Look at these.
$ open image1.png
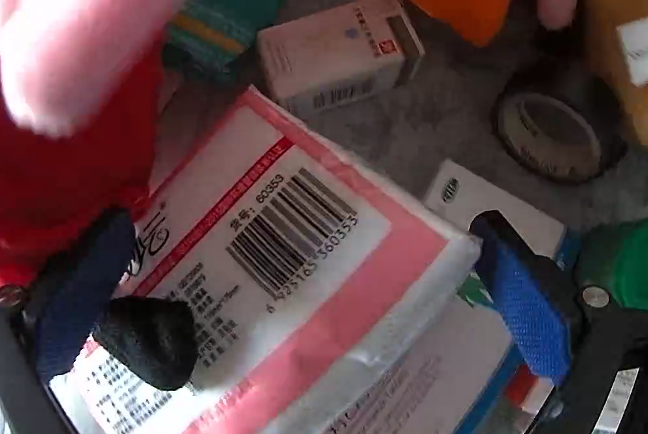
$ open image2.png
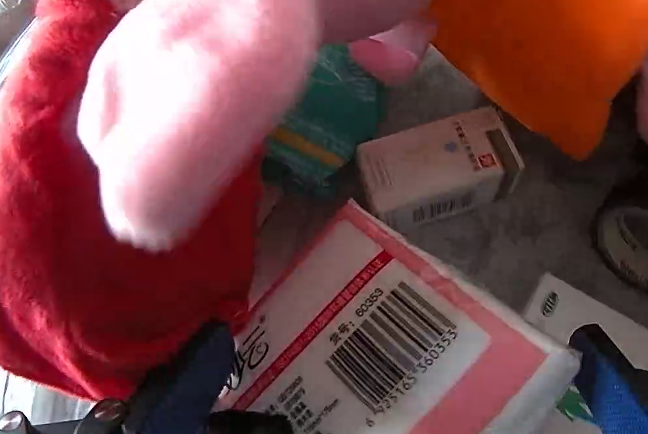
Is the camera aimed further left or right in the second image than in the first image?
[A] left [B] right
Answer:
A
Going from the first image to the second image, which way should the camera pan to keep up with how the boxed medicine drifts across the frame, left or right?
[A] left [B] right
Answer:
B
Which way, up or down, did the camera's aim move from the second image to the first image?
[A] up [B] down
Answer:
B
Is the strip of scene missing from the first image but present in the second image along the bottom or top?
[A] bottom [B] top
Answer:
B
